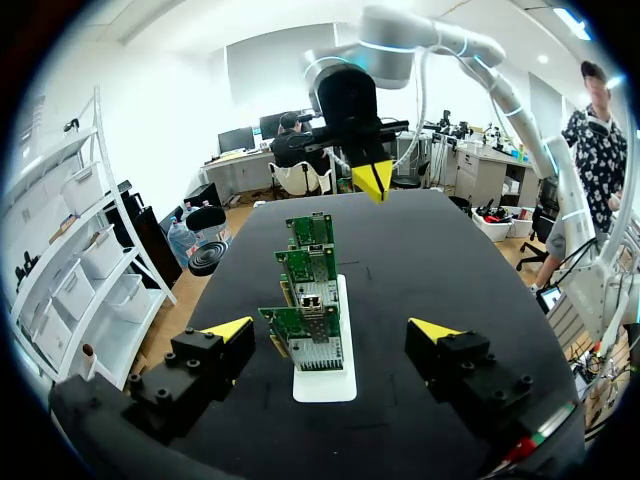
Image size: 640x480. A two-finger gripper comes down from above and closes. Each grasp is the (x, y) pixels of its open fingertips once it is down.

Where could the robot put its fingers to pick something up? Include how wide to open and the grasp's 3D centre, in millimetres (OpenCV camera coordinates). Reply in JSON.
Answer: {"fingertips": [[258, 324], [348, 324]], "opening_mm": 80, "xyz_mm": [-24, 69, 169]}

